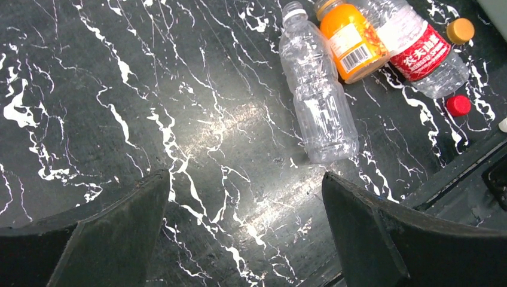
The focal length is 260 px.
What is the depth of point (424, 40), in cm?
33.3
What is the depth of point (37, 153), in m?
0.291
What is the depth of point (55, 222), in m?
0.077
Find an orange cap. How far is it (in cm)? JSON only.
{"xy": [460, 30], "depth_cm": 40.8}
